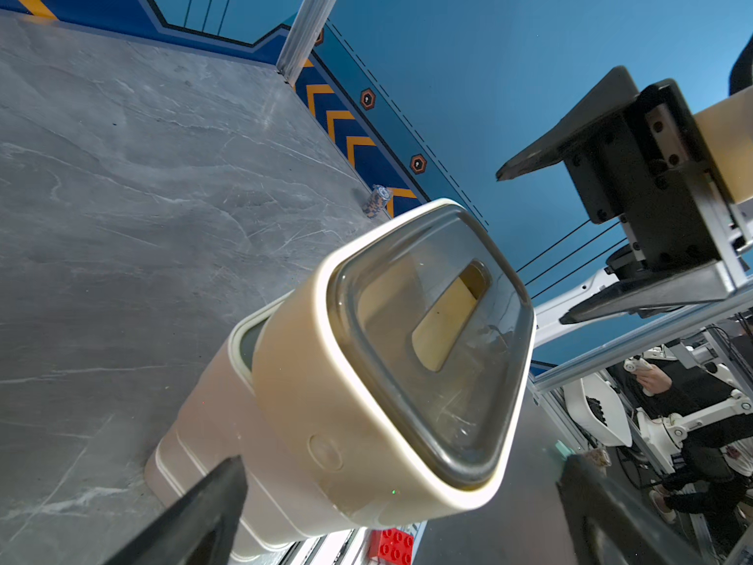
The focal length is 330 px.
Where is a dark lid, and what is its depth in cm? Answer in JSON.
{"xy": [428, 302], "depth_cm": 16.9}
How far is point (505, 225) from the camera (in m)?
0.780
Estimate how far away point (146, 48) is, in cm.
55.0
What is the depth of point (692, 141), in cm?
18.4
